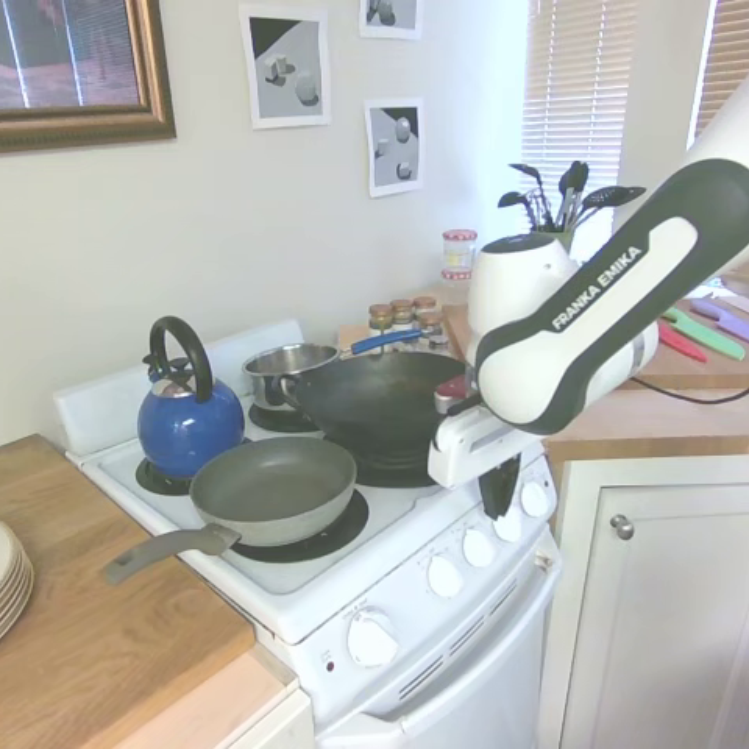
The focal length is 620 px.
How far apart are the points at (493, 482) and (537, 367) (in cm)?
27.3
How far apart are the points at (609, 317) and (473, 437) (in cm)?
24.1
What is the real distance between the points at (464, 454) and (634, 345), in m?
0.201
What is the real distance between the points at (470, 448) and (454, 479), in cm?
3.7
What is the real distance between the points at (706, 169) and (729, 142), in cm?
2.1
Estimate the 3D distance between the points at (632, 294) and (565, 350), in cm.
6.4
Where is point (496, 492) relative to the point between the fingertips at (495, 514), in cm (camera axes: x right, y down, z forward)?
-1.0, -3.5, -3.8
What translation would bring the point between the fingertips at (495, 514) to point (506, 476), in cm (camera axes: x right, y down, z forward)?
0.1, -5.3, -3.8
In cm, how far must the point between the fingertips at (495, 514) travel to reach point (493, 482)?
6.9
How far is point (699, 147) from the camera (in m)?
0.392
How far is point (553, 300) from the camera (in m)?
0.467
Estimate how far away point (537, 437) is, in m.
0.717
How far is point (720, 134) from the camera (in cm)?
38.4
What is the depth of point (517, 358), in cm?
49.4
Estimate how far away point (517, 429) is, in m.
0.689
